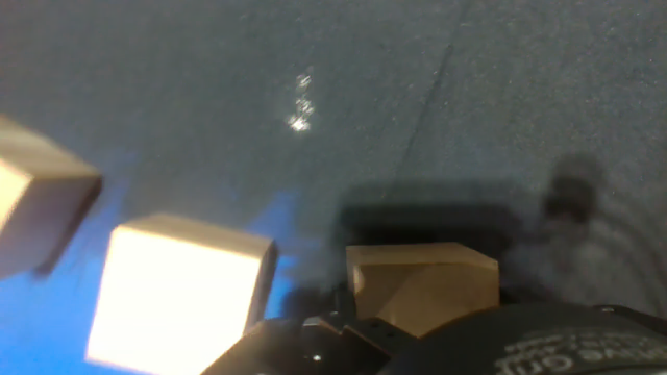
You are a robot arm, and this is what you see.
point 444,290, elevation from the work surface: 7.7 cm.
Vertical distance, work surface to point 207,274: 5.7 cm.
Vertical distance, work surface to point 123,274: 5.7 cm.
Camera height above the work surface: 25.2 cm.
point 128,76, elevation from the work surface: 0.0 cm.
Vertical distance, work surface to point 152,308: 5.7 cm.
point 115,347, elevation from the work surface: 5.7 cm.
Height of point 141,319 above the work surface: 5.7 cm.
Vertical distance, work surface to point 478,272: 7.7 cm.
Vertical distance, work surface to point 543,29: 0.0 cm.
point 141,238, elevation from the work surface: 5.7 cm.
